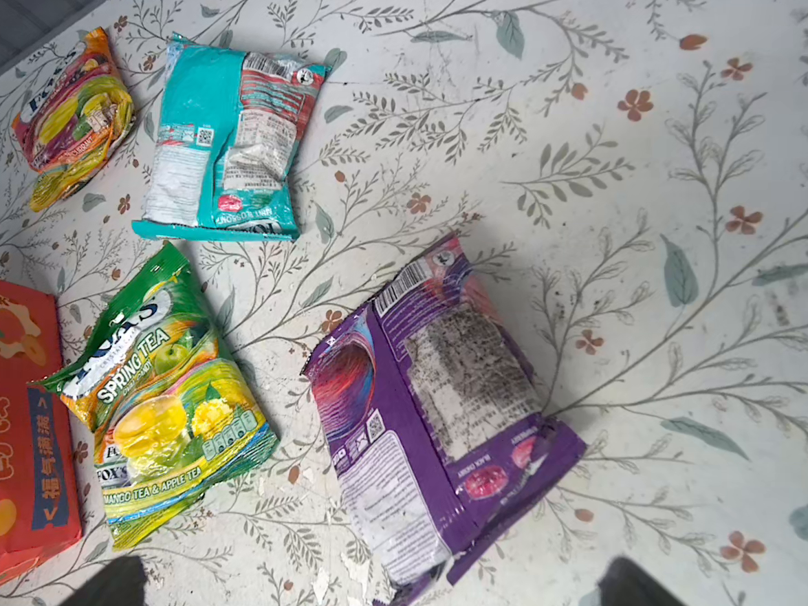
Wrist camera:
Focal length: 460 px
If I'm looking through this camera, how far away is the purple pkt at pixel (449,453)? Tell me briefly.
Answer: Roughly 0.205 m from the viewpoint.
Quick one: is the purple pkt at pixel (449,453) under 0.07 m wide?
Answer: No
